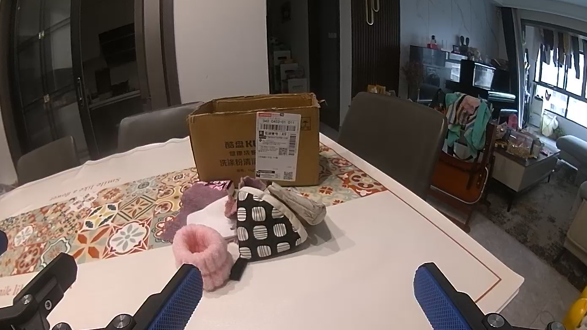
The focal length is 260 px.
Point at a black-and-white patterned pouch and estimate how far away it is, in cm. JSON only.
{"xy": [268, 230], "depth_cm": 31.8}
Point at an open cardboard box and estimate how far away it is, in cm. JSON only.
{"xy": [251, 144], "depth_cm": 44.0}
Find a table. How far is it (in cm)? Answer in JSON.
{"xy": [346, 279], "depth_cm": 29.4}
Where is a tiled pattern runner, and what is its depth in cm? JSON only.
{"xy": [106, 224], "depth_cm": 38.2}
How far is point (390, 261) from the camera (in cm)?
31.5
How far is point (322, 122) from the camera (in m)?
3.587
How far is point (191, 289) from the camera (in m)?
0.095
